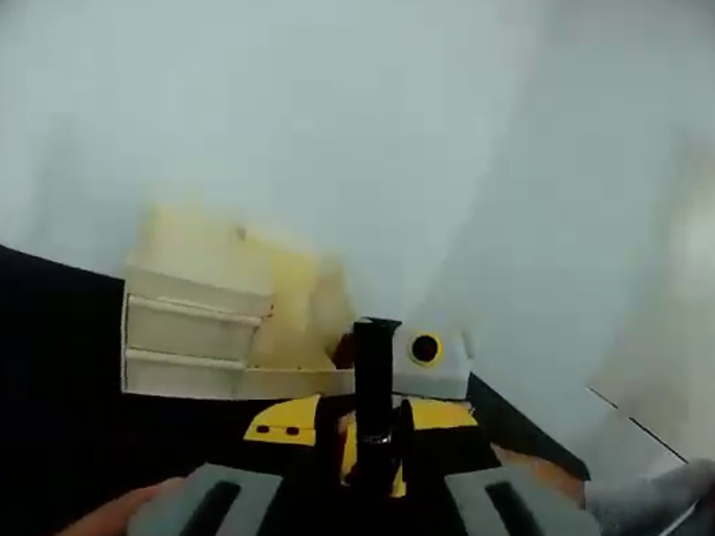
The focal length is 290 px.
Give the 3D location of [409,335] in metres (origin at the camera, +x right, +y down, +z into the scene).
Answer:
(0.042, 0.055, 0.230)

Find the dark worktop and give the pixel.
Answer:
[14,350]

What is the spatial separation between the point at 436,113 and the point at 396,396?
0.571m

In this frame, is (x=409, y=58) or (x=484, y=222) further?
(x=484, y=222)

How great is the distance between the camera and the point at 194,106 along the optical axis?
31.7 centimetres

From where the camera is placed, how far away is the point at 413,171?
0.599m

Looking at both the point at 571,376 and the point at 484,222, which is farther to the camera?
the point at 484,222

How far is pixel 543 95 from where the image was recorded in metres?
0.623

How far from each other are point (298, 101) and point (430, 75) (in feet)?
0.984

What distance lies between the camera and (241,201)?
430mm

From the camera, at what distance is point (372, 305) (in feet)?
2.394

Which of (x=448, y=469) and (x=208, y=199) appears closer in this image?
(x=448, y=469)

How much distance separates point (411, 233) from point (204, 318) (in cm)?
54.2

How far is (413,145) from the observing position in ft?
1.863

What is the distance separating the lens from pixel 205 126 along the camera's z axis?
0.341 meters

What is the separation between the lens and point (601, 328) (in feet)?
1.552

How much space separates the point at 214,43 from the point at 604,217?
2.752 feet

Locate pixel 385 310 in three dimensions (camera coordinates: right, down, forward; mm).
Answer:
(73, 113, 766)
